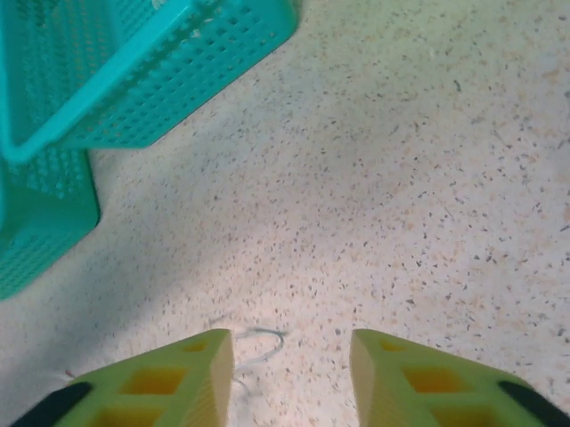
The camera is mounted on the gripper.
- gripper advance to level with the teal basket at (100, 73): 15.8 centimetres
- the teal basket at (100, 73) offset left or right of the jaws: left by 11.5 centimetres
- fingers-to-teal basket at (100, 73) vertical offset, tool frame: up by 5.8 centimetres
